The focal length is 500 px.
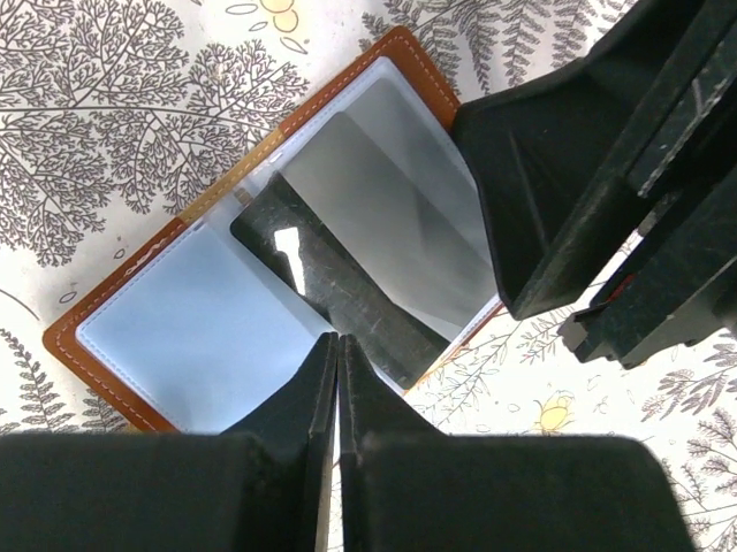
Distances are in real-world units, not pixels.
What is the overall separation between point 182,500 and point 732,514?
1.028ft

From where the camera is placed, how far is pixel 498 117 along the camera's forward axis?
0.489ft

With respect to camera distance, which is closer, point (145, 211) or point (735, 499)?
point (145, 211)

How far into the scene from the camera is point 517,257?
0.142m

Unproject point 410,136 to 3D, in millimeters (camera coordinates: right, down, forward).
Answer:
(15, -50, 178)

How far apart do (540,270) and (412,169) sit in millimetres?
74

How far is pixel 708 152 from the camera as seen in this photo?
8.9cm

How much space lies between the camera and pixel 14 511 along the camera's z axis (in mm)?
29

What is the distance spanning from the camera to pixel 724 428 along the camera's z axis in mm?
243

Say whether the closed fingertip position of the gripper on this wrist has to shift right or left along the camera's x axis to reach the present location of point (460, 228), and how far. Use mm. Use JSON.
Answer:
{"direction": "right", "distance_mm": 42}

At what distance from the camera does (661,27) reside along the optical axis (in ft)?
0.293

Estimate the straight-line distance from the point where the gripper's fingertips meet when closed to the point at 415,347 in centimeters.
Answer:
3.8

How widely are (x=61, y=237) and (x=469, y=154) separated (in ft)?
0.441

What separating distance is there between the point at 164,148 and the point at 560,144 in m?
0.118

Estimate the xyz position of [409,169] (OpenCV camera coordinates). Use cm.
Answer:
(1.4, -3.8, 17.9)

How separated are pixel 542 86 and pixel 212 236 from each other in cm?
10.7

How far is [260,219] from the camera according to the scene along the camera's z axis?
0.535 feet

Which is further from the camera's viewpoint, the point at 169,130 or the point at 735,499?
the point at 735,499

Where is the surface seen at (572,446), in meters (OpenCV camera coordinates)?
(0.014, 0.012, 0.034)

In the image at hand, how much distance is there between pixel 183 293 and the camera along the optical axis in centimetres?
16.2

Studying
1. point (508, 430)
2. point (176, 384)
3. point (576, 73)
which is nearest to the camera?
point (576, 73)

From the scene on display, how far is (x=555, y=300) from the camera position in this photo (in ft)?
0.438

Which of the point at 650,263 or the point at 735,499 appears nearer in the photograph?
the point at 650,263

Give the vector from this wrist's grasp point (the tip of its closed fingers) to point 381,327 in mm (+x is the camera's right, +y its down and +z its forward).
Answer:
(13, -2, 24)

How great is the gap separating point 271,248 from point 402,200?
0.163 feet

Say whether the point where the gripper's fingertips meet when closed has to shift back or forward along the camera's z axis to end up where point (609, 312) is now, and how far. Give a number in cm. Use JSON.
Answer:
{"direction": "back", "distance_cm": 4.2}

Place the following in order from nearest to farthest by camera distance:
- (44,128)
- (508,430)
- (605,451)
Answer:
(605,451)
(44,128)
(508,430)
